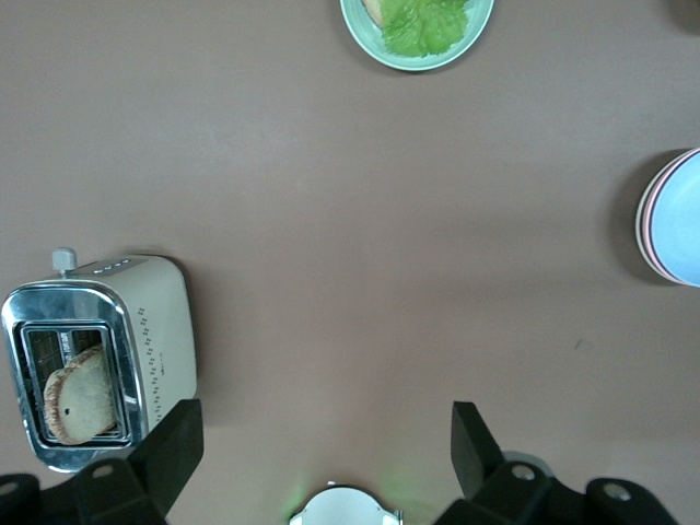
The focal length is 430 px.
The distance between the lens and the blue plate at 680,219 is 0.587m.
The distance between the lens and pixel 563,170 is 0.599m.
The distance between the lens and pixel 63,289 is 0.466m.
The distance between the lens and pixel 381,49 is 0.559m.
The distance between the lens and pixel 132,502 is 0.087m.
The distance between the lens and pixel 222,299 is 0.651m.
